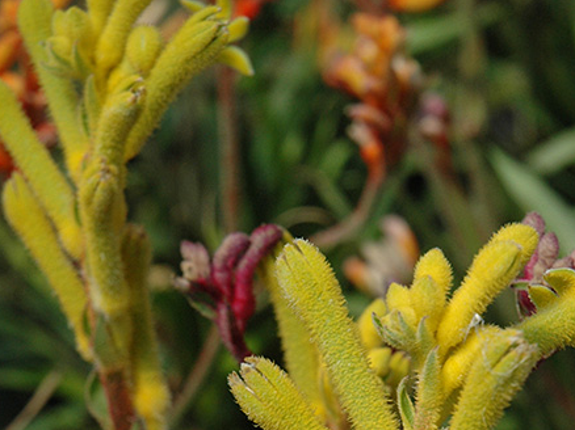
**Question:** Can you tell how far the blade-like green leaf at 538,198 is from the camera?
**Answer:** 53.8 cm

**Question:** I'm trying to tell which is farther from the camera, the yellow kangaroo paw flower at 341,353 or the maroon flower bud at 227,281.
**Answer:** The maroon flower bud

